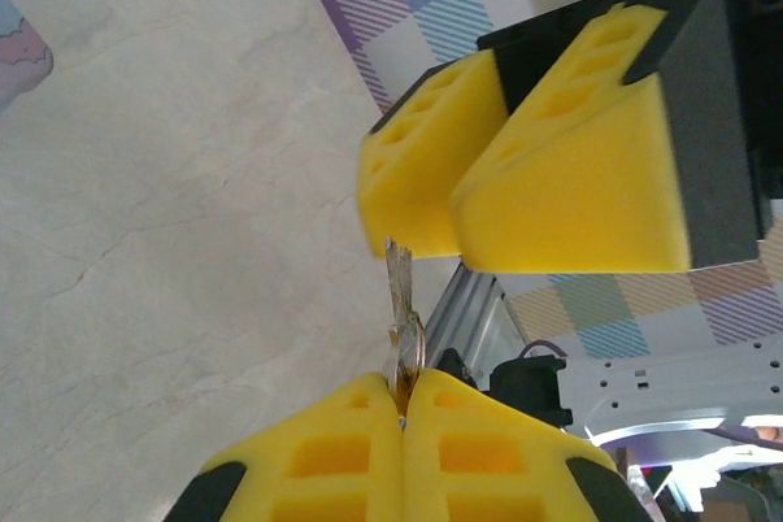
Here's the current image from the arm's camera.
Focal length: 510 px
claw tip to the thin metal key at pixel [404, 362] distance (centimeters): 1
